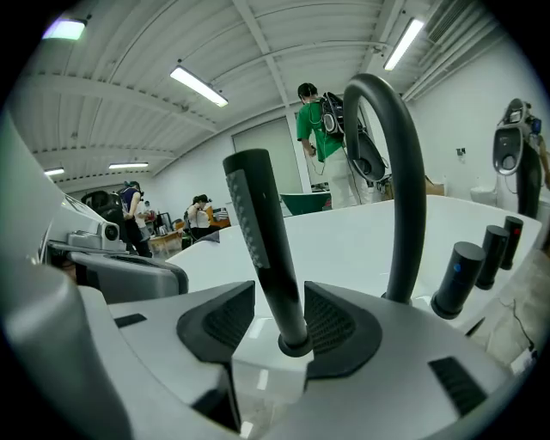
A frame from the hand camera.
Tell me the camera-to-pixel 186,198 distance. Approximately 4.09 meters.
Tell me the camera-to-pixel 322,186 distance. Approximately 3.18 meters.
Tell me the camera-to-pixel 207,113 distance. Approximately 2.40 meters.
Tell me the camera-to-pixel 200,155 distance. Approximately 3.58 meters.
